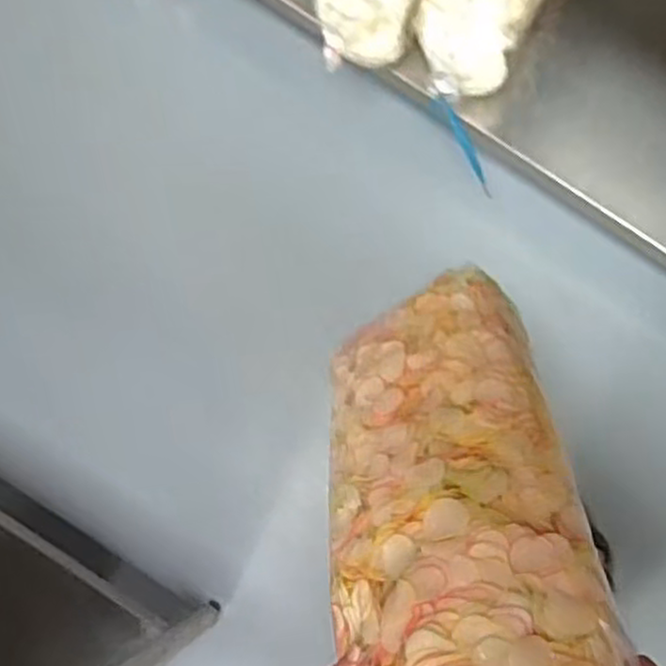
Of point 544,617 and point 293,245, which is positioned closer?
point 544,617

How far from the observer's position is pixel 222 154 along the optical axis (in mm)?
1615

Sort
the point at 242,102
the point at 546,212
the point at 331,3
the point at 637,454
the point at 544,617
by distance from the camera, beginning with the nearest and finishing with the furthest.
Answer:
1. the point at 544,617
2. the point at 331,3
3. the point at 546,212
4. the point at 637,454
5. the point at 242,102

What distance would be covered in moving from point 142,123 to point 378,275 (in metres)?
0.559

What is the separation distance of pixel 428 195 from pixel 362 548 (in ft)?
3.348

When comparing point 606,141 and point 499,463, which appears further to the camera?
point 606,141

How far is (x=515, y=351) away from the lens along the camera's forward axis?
64.1cm

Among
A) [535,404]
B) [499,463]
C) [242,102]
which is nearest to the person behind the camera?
[499,463]

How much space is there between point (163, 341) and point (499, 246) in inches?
30.46

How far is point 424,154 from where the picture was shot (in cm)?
142.8

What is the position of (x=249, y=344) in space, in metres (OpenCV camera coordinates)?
(-0.177, 0.036, 1.686)

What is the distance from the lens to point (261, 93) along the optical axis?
1.581 meters

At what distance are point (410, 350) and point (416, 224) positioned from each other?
84.8 centimetres

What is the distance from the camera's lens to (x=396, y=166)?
4.815 ft

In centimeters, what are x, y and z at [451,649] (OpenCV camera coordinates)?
(6.8, 18.2, 40.0)

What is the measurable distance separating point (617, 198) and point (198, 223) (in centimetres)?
88.3

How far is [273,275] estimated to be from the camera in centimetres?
164.1

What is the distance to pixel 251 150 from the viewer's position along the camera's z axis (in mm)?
1589

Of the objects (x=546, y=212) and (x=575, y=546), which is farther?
(x=546, y=212)

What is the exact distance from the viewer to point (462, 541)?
45.5 cm

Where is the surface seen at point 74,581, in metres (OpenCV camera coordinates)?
(-0.376, 0.365, 1.076)

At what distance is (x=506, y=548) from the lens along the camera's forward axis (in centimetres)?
44.1

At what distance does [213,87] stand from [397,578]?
133.1 centimetres
